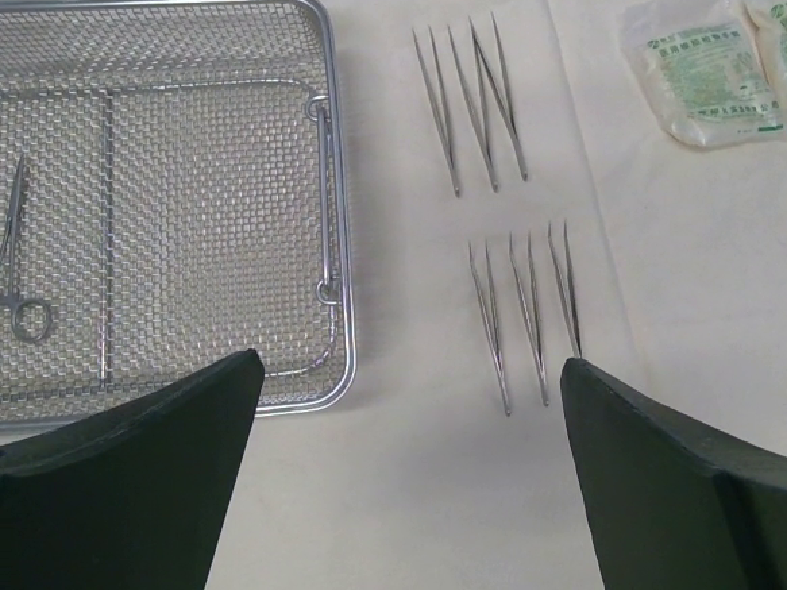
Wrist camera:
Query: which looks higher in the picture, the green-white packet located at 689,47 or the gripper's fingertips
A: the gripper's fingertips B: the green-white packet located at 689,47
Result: B
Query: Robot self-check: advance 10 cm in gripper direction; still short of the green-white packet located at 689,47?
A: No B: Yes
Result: B
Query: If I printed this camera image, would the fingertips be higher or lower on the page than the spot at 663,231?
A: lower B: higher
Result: A
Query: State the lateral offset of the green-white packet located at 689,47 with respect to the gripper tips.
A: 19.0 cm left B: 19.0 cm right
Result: B
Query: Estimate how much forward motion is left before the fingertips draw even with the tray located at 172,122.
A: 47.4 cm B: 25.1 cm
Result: B
